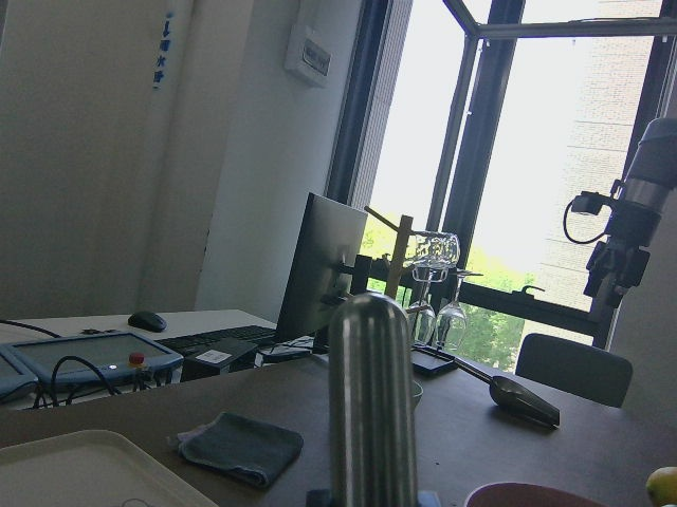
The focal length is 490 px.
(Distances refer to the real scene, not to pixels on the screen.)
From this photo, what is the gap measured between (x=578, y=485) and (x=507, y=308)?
2.078m

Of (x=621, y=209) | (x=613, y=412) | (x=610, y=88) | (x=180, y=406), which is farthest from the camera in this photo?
(x=610, y=88)

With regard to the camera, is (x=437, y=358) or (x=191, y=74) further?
(x=191, y=74)

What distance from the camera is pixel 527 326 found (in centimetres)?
265.1

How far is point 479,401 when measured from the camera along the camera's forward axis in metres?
0.999

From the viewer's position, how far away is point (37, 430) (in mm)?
542

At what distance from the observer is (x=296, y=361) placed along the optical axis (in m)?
1.003

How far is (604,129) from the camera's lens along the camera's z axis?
2550mm

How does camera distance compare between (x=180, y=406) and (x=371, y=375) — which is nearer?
(x=371, y=375)

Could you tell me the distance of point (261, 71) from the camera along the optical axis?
2.494 metres

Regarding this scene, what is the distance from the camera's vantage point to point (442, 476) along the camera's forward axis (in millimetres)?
641

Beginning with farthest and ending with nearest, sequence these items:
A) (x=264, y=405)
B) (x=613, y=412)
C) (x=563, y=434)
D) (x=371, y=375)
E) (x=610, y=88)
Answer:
(x=610, y=88)
(x=613, y=412)
(x=563, y=434)
(x=264, y=405)
(x=371, y=375)

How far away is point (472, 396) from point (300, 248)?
0.473 meters

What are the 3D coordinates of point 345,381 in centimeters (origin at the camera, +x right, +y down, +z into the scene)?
(0.2, 3.1, 12.3)

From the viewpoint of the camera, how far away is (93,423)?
58.7 cm

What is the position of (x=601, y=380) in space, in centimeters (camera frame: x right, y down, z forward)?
(104.4, 49.6, 195.6)

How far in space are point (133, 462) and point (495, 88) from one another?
2.789 meters

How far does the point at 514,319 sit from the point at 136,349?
212.8 cm

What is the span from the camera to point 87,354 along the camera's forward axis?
100.8cm

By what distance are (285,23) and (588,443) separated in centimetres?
240.5

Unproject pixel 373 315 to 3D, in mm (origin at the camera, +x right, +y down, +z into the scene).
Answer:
(9, 15, 126)

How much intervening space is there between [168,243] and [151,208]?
21.2cm

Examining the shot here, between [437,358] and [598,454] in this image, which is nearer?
[598,454]
